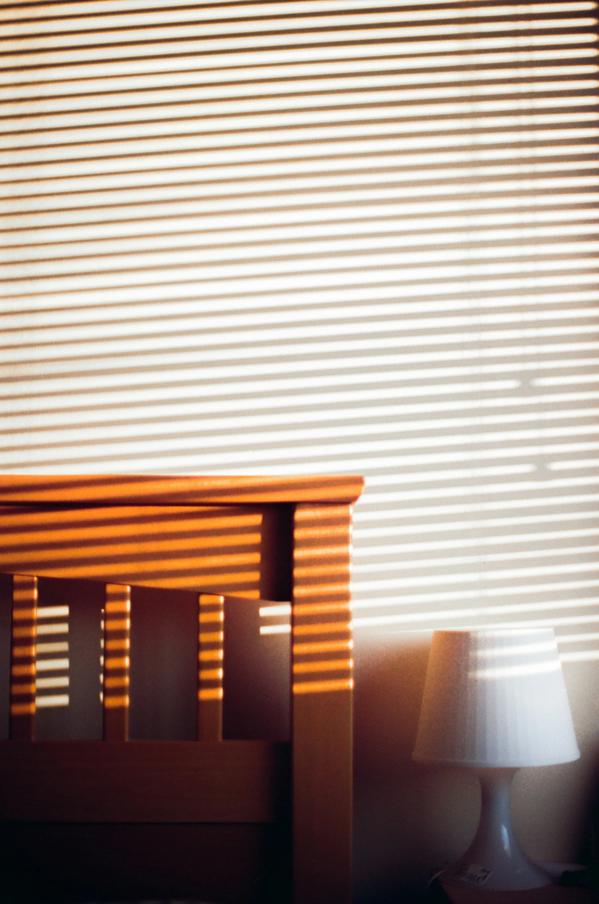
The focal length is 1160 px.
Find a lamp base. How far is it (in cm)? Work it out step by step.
Pixel: (495, 845)
Opposite edges: (494, 769), (496, 890)
Span in pixels = √((496 - 494)² + (890 - 769)²) = 121 px
Physical span ≈ 14.0 cm
Depth = focal length × physical span / span in pixels = 1160 × 14.0 / 121 = 134.2 cm
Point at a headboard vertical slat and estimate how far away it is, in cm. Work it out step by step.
Pixel: (23, 657)
Opposite edges: (22, 738), (23, 576)
Span in pixels = √((23 - 22)² + (738 - 576)²) = 162 px
Physical span ≈ 18.5 cm
Depth = focal length × physical span / span in pixels = 1160 × 18.5 / 162 = 132.5 cm
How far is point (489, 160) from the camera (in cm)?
157.5
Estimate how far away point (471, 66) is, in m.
1.58
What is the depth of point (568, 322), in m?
1.55
